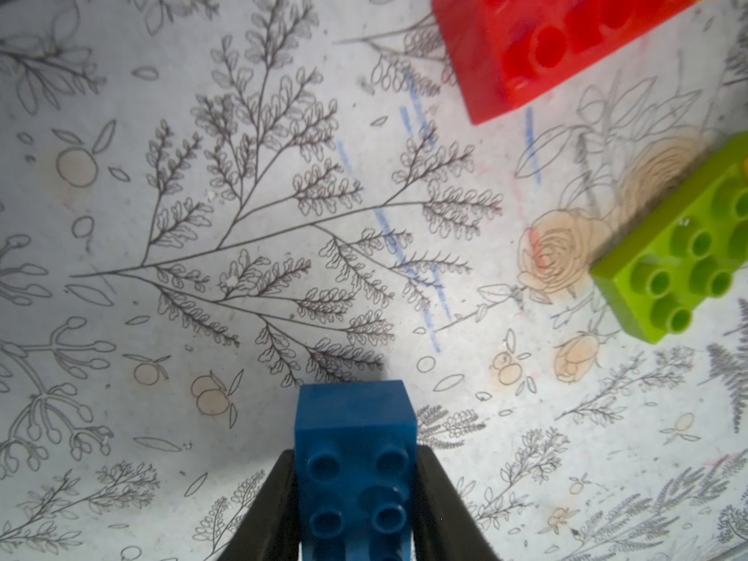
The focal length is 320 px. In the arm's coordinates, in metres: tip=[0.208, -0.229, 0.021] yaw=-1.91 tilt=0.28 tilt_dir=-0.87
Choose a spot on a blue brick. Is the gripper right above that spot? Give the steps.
Blue brick: at (354, 421)
Spot straight below the gripper: (352, 461)
Gap right in the image ≈ -0.001 m
Gap up in the image ≈ 0.021 m
Image right, in the arm's axes = (cos(yaw), sin(yaw)) = (cos(-1.91), sin(-1.91)) = (-0.333, -0.943)
Image up, in the arm's axes = (-sin(yaw), cos(yaw)) = (0.943, -0.333)
Move = gap right × image right + gap up × image up = -0.001 × (-0.333, -0.943) + 0.021 × (0.943, -0.333) = (0.020, -0.006) m
Target = tip + move = (0.208, -0.229) + (0.020, -0.006) = (0.228, -0.235) m
Length of the move = √(0.020² + (-0.006)²) = 0.021 m
Lined up (within 0.02 m)? 0.021 ≥ 0.02, so no
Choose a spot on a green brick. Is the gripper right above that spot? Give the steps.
Green brick: at (684, 253)
Spot straight below the gripper: (352, 461)
Gap right in the image ≈ 0.102 m
Gap up in the image ≈ 0.056 m
Image right, in the arm's axes = (cos(yaw), sin(yaw)) = (cos(-1.91), sin(-1.91)) = (-0.333, -0.943)
Image up, in the arm's axes = (-sin(yaw), cos(yaw)) = (0.943, -0.333)
Move = gap right × image right + gap up × image up = 0.102 × (-0.333, -0.943) + 0.056 × (0.943, -0.333) = (0.019, -0.115) m
Target = tip + move = (0.208, -0.229) + (0.019, -0.115) = (0.227, -0.344) m
Length of the move = √(0.019² + (-0.115)²) = 0.117 m
Lined up (within 0.02 m)? 0.117 ≥ 0.02, so no
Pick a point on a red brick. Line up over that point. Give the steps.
Red brick: at (539, 47)
Spot straight below the gripper: (352, 461)
Gap right in the image ≈ 0.041 m
Gap up in the image ≈ 0.101 m
Image right, in the arm's axes = (cos(yaw), sin(yaw)) = (cos(-1.91), sin(-1.91)) = (-0.333, -0.943)
Image up, in the arm's axes = (-sin(yaw), cos(yaw)) = (0.943, -0.333)
Move = gap right × image right + gap up × image up = 0.041 × (-0.333, -0.943) + 0.101 × (0.943, -0.333) = (0.082, -0.072) m
Target = tip + move = (0.208, -0.229) + (0.082, -0.072) = (0.290, -0.301) m
Length of the move = √(0.082² + (-0.072)²) = 0.109 m
Lined up already (within 0.02 m)? 0.109 ≥ 0.02, so no
